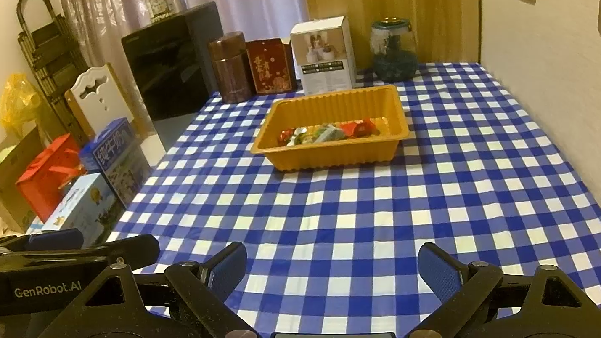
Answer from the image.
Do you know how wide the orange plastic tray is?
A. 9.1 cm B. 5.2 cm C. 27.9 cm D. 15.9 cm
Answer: C
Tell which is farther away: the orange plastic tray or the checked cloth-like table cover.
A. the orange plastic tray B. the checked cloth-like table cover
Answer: A
